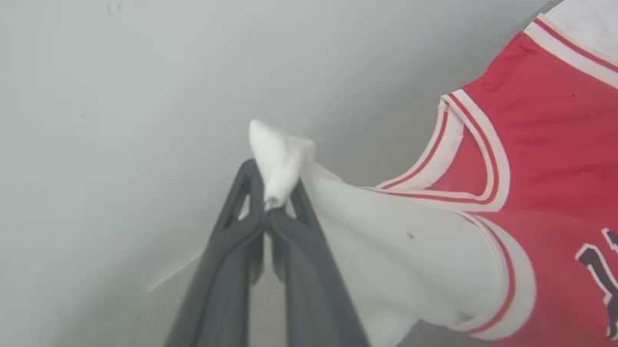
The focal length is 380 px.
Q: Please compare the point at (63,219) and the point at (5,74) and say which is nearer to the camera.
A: The point at (5,74).
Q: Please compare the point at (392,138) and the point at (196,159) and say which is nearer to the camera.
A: The point at (392,138).
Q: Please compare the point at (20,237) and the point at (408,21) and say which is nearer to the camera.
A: The point at (20,237).
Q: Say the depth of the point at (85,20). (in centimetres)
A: About 39.3 cm.
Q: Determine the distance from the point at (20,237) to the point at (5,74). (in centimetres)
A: About 24.3 cm.
